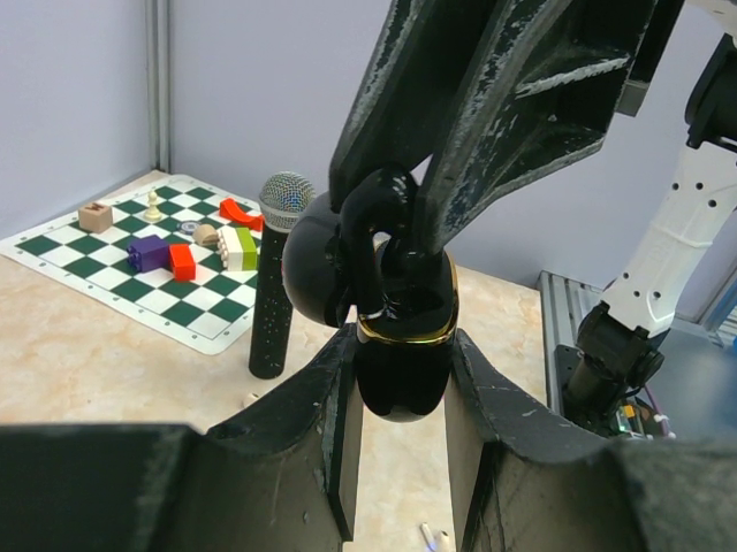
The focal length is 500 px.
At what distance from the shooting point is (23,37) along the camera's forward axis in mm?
619

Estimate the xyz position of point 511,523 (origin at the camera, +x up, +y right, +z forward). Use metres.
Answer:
(-0.028, 0.016, 0.056)

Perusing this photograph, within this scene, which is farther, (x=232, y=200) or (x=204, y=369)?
(x=232, y=200)

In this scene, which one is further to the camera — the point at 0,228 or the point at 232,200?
the point at 232,200

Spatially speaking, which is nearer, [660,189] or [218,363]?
[218,363]

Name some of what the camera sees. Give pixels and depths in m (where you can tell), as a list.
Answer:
- glossy black charging case [403, 373]: 0.120 m
- black earbud [381, 225]: 0.098 m
- black microphone [275, 276]

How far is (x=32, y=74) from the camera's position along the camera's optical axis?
64.5 cm

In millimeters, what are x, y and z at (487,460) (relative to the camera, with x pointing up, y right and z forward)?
(-22, 14, 57)

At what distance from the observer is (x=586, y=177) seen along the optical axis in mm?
766

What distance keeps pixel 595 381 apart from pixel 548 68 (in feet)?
1.75

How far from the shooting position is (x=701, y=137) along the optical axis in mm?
419

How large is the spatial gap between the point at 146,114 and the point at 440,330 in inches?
35.73

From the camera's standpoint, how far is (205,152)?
0.92 metres

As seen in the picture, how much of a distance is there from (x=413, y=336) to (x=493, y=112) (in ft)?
0.17

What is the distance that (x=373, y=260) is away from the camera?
0.10 meters

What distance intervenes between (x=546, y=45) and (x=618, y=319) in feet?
1.54

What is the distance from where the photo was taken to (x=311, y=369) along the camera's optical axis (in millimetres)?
107

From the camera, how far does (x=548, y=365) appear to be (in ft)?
2.17
